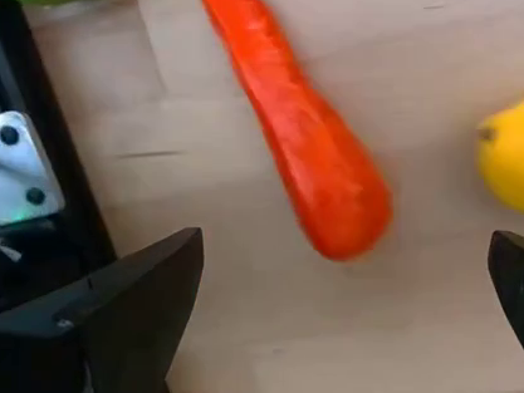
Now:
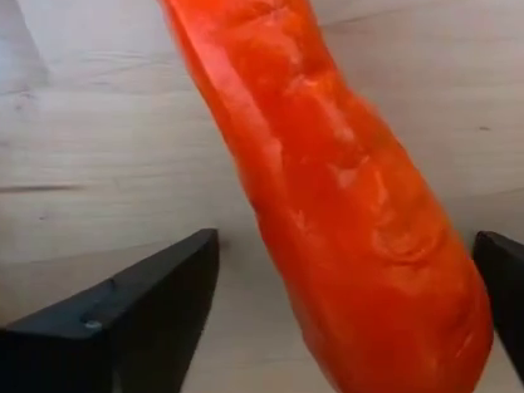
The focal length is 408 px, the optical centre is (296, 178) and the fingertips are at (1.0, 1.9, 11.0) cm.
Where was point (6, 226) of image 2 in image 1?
[140, 177]
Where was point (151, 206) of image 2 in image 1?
[220, 161]
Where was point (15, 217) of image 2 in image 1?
[145, 171]
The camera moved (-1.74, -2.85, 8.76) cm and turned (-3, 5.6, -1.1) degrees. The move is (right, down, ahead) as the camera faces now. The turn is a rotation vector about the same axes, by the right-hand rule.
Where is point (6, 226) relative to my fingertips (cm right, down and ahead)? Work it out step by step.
Same point in image 1: (140, 177)
Lens distortion: small
With the camera's turn undone = (140, 177) rotated by (3, -5.6, 1.1) degrees = (92, 152)
Disparity in x = 92 − 6 = 86 px
Pixels from centre = 92 − 296 = -204 px
Depth = (focal length × move right − pixels from centre × move ahead) ÷ disparity = (408 × (-1.74) − (-204) × 8.76) ÷ 86 = (-709.92 − (-1787.04)) ÷ 86 = 1077.12 ÷ 86 = 12.5 cm
Right of the camera = (x − centre x) × depth ÷ focal length = (6 − 296) × 12.5 ÷ 408 = -8.9 cm
Down from the camera = (y − centre y) × depth ÷ focal length = (226 − 178) × 12.5 ÷ 408 = 1.5 cm
Offset = (right, down, depth) − fingertips = (-8.9, 1.5, 12.5) − (1.0, 1.9, 11.0) = (-9.9, -0.4, 1.5) cm
Between the fingers? no
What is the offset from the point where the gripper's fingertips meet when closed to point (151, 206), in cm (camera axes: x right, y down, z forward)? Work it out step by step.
Same point in image 1: (220, 161)
Lens distortion: small
With the camera's turn undone = (220, 161) rotated by (3, -5.6, 1.1) degrees = (178, 137)
Disparity in y = 137 − 206 = -69 px
Pixels from centre = 137 − 178 = -41 px
Depth = (focal length × move down − pixels from centre × move ahead) ÷ disparity = (408 × (-2.85) − (-41) × 8.76) ÷ (-69) = (-1162.8 − (-359.16)) ÷ (-69) = -803.64 ÷ (-69) = 11.6 cm
Right of the camera = (x − centre x) × depth ÷ focal length = (151 − 296) × 11.6 ÷ 408 = -4.1 cm
Down from the camera = (y − centre y) × depth ÷ focal length = (206 − 178) × 11.6 ÷ 408 = 0.8 cm
Offset = (right, down, depth) − fingertips = (-4.1, 0.8, 11.6) − (1.0, 1.9, 11.0) = (-5.1, -1.1, 0.6) cm
Between the fingers? no
